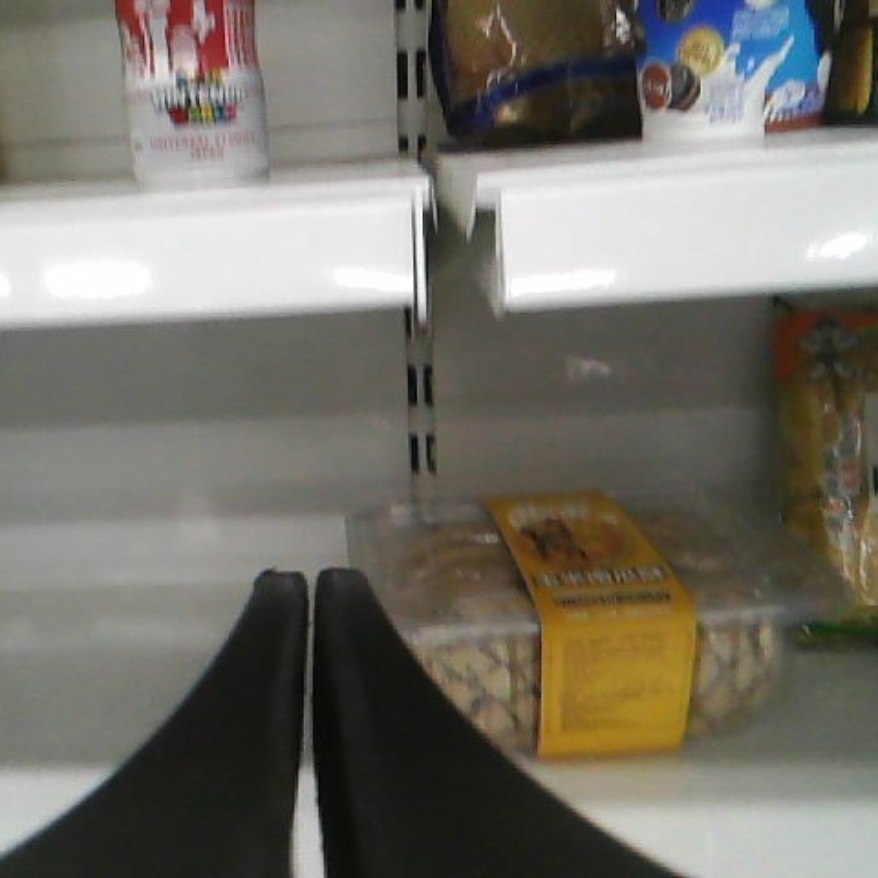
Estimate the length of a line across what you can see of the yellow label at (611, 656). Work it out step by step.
True size ~ 14.9 cm
Edge pixels: (578, 494), (631, 750)
Size in the image = sqrt((631 - 578)**2 + (750 - 494)**2) = 261 px
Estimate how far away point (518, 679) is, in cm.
44.4
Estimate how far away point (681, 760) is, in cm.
46.1
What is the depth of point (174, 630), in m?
0.626
